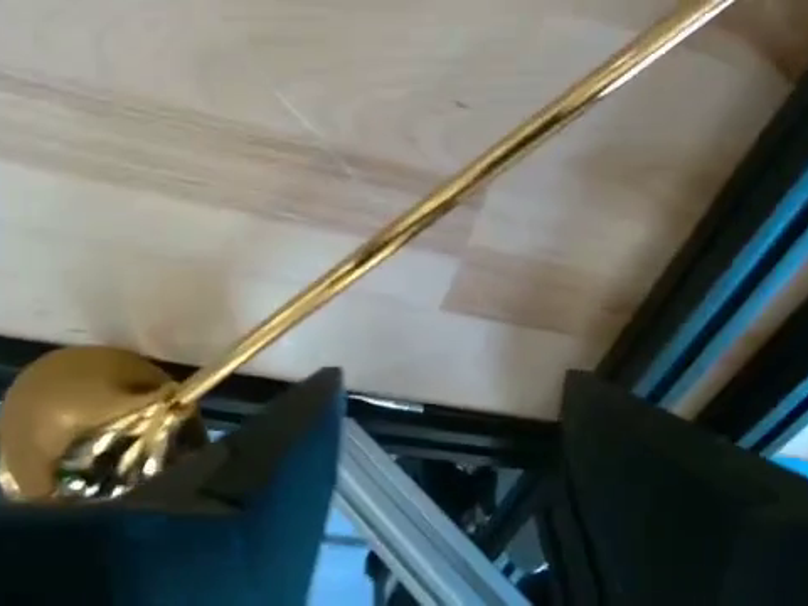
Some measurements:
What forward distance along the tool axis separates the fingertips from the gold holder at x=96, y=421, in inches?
1.4 in.
